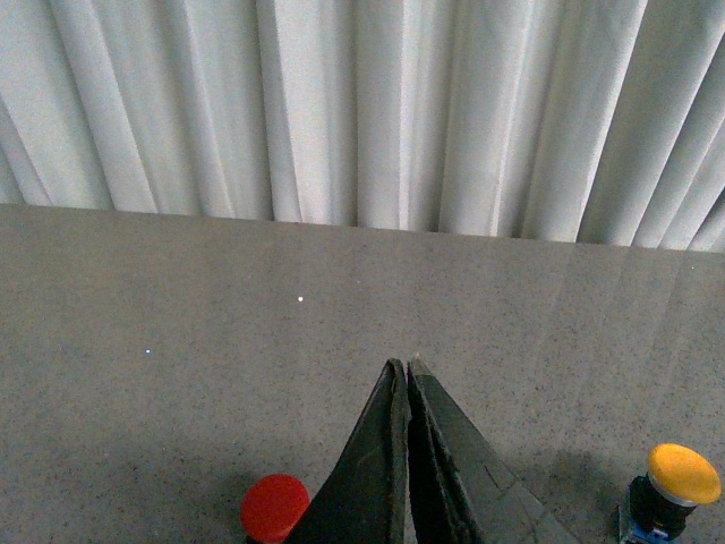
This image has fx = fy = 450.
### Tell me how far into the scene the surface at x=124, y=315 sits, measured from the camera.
around 52.5 cm

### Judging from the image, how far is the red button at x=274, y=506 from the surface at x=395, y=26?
around 53.0 cm

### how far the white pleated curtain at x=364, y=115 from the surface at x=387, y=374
around 58.1 cm

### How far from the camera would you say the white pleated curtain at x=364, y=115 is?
around 61.8 cm

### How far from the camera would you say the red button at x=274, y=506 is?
around 24.9 cm

